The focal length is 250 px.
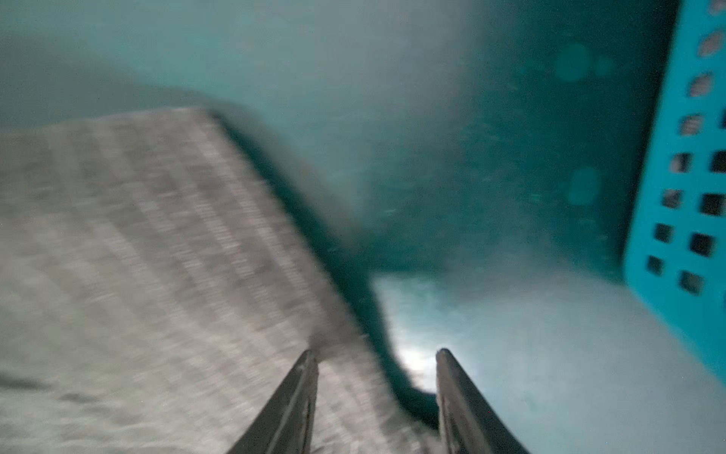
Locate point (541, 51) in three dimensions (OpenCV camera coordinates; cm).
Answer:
(6.5, -5.9, 9.5)

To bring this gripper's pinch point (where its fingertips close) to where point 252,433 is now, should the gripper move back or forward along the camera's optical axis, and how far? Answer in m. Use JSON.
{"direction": "back", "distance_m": 0.035}

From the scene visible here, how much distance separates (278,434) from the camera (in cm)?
6.1

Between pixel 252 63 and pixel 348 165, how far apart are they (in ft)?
0.172

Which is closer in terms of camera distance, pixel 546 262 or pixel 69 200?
pixel 69 200

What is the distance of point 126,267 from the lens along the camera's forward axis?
0.295ft

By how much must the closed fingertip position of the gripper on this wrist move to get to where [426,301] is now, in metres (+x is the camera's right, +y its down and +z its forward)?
(0.028, -0.017, 0.020)

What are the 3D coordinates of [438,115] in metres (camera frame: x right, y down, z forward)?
(0.028, -0.039, 0.100)

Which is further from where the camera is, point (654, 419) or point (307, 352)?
point (654, 419)

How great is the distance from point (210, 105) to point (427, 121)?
0.287 ft

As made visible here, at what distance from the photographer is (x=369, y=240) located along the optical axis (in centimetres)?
11.1

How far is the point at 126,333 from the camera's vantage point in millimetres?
96

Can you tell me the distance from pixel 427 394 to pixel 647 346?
0.099 meters

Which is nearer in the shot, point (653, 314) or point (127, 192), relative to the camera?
point (127, 192)

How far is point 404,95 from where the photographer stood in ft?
0.327

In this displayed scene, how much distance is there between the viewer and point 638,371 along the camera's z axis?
11.4 cm

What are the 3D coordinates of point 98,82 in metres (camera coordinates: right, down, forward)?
(-0.109, -0.052, 0.103)

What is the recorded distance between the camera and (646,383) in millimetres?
115

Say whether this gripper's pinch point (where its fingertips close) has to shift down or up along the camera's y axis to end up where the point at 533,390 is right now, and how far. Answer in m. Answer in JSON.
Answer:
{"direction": "down", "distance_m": 0.023}

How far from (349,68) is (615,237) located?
125 millimetres

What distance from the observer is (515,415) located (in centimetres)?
12.1

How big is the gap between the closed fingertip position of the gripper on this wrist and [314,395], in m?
0.020

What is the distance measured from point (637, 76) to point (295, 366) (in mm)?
156

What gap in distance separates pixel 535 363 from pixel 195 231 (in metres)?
0.154

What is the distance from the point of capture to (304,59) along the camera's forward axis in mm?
99
